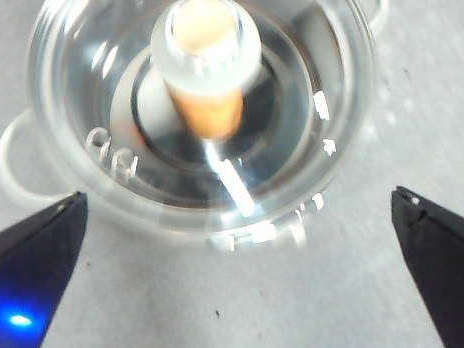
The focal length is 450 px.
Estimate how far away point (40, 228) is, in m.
0.105
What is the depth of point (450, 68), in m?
0.483
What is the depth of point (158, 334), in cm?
40.9
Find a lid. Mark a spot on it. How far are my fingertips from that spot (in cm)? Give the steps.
Where the fingertips would meet: at (240, 204), depth ≈ 13.3 cm
Lid: at (83, 87), depth ≈ 34.5 cm
Forward = object depth − fingertip depth = 34.5 − 13.3 = 21.2 cm
Right of the fingertips ≈ -11.9 cm
Down from the fingertips ≈ -4.6 cm
Straight-line distance = √(forward² + right² + down²) = √(21.2² + (-11.9)² + (-4.6)²) = 24.7 cm
